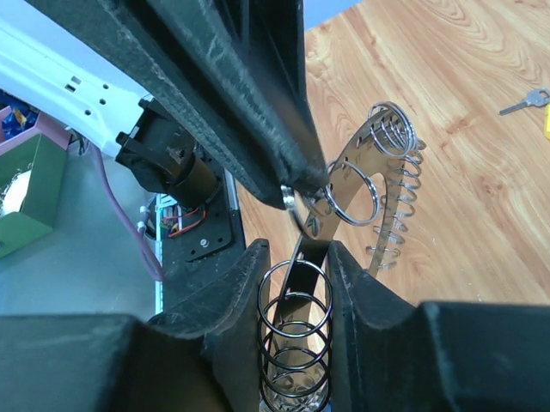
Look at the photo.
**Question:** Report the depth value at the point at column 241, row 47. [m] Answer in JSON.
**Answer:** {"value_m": 0.084}

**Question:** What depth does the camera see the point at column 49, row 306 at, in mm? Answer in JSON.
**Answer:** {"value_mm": 551}

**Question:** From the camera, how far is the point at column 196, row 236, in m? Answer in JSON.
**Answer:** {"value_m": 0.485}

